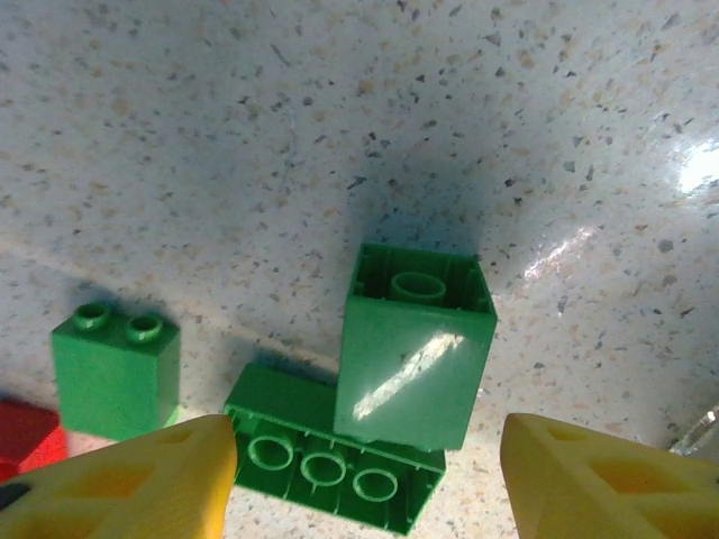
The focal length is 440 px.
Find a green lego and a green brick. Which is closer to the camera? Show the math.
Green lego: pixel (116, 359), depth ≈ 12.5 cm
Green brick: pixel (420, 317), depth ≈ 9.1 cm
Comparison: 9.1 < 12.5
Answer: green brick
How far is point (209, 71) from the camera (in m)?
0.10
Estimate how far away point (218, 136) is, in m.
0.11
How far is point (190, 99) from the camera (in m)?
0.11
